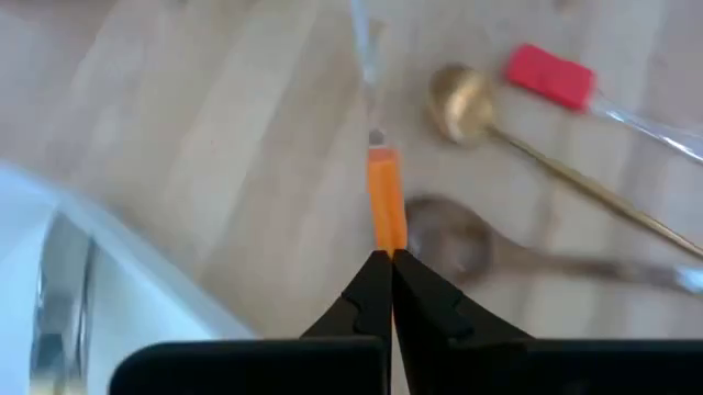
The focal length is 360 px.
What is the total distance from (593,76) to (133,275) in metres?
0.332

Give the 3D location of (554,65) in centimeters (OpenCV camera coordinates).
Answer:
(13.8, -9.4, 24.4)

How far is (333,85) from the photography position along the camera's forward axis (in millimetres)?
247

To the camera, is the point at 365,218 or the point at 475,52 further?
the point at 475,52

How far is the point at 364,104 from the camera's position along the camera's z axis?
244mm

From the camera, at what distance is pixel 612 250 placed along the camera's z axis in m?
0.226

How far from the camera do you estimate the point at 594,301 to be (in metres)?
0.220

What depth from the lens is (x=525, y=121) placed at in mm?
243

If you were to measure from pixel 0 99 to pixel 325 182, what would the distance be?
23.1cm

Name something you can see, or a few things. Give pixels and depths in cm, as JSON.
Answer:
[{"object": "orange silicone spatula", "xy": [383, 209], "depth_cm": 11.3}]

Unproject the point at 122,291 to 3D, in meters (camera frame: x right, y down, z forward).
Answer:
(-0.144, 0.056, 0.218)

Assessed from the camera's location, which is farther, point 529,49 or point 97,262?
point 529,49

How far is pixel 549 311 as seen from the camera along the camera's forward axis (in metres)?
0.219

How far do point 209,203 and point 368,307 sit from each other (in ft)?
0.619

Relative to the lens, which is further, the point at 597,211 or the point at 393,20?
the point at 393,20

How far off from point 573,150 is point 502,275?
100mm

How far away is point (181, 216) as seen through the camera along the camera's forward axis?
0.228m

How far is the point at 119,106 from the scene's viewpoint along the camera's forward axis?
0.242m
